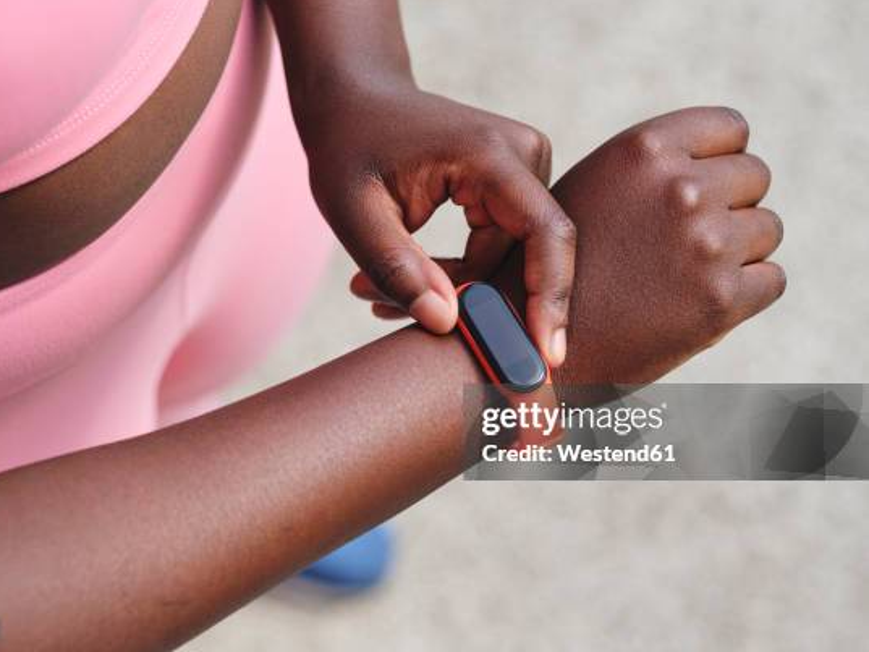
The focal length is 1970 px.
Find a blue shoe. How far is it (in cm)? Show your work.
Position in the image: (355, 562)
Opposite edges: (309, 580), (392, 544)
Size in the image = sqrt((392 - 309)^2 + (580 - 544)^2) = 90 px
True size ≈ 8.0 cm
Depth = focal length * true size / size in the image = 1970 * 8.0 / 90 = 175.1 cm
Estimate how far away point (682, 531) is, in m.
1.82
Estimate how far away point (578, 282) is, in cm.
110.1
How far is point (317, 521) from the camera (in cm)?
103.3
